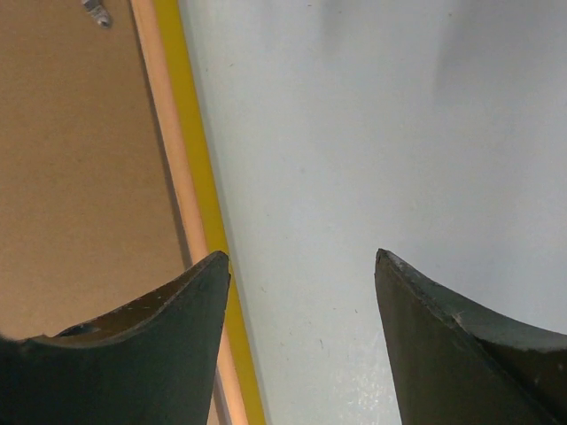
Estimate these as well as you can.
Checking: how far is the spot at pixel [108, 192] from my camera right now (inches)? Answer: 9.8 inches
Tell me the distance between the camera and the spot at pixel [480, 374]. (Unit: inches) Answer: 2.3 inches
Please tell me the depth of the rail seen at [190, 133] as seen from the camera. (Unit: inches) Answer: 8.9 inches
How far does the spot at pixel [391, 142] lie from the point of view of this shot (inches)? Answer: 7.4 inches
